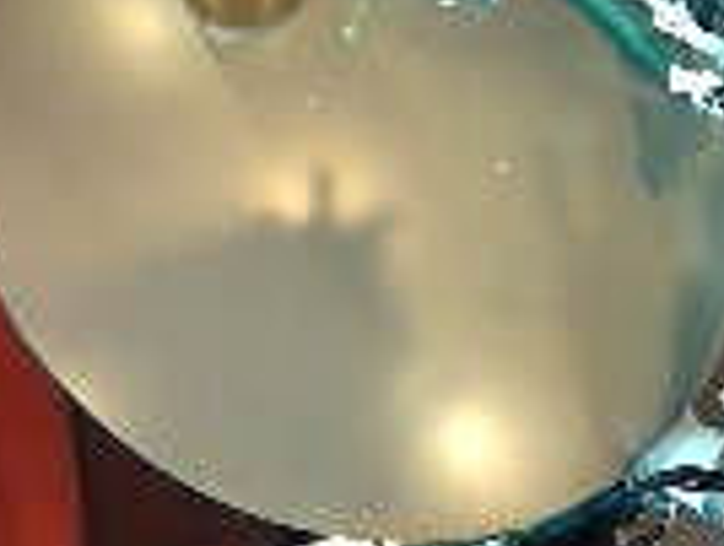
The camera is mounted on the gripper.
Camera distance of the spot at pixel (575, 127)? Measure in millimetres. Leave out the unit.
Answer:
363
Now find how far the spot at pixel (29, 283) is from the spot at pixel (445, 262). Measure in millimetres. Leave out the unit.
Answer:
337
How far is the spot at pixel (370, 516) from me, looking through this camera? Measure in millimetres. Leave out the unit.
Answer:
313
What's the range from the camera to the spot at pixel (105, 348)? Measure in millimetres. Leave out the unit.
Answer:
268
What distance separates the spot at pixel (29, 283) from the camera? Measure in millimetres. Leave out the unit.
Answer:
254
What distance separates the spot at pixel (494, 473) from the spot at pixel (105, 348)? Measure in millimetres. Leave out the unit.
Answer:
351
